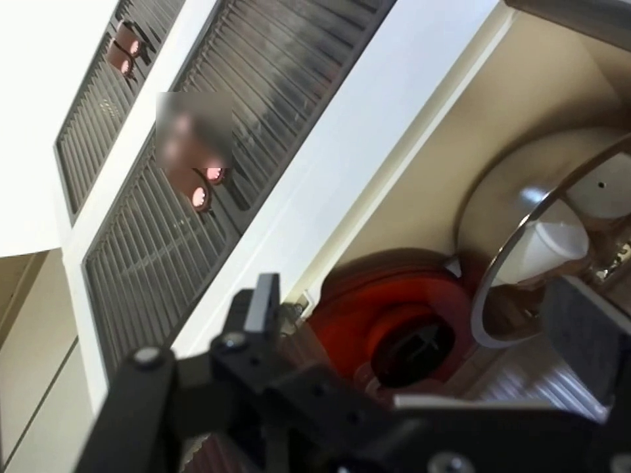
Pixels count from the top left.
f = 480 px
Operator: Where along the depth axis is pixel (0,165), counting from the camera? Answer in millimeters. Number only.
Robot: 712
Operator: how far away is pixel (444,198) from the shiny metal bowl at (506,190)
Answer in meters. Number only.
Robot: 0.044
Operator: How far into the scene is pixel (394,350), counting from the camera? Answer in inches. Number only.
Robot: 14.7
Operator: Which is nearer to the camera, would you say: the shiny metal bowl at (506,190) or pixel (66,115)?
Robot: shiny metal bowl at (506,190)
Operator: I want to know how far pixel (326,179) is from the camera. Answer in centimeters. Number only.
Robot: 26.8
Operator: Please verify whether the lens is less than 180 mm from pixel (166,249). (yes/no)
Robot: no
